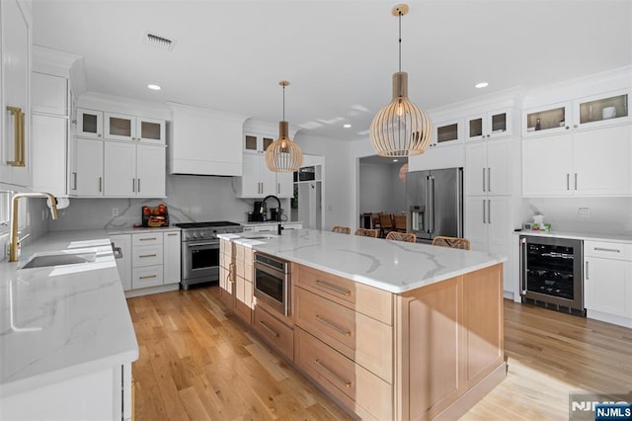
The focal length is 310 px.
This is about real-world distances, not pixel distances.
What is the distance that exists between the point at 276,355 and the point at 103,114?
371 cm

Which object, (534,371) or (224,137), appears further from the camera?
(224,137)

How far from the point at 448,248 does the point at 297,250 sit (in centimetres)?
119

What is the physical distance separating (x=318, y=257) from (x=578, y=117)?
3.55m

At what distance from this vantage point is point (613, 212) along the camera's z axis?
11.9ft

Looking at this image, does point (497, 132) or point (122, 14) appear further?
point (497, 132)

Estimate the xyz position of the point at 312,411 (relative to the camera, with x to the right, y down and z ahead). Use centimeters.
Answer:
(-2, 119, 185)

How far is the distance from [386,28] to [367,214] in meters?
7.84

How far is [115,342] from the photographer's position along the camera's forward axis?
825 mm

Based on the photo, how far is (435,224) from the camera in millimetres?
4512

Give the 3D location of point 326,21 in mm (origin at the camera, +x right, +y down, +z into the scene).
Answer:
(78, -1415, 2338)

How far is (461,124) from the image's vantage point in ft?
14.3

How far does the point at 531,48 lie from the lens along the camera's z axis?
9.08 ft

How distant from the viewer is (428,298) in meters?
1.63

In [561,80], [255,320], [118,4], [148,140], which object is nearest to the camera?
[118,4]

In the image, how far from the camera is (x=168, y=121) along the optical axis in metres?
4.47

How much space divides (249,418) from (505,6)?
10.3 feet

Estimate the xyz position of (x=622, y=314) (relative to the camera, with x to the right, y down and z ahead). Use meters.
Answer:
(3.04, 1.03, 3.10)

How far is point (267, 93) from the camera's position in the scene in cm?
387

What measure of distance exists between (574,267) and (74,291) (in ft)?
14.3

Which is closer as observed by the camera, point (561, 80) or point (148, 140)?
point (561, 80)

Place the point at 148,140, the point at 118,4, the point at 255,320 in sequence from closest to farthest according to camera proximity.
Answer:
1. the point at 118,4
2. the point at 255,320
3. the point at 148,140

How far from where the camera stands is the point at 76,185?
3.80 m
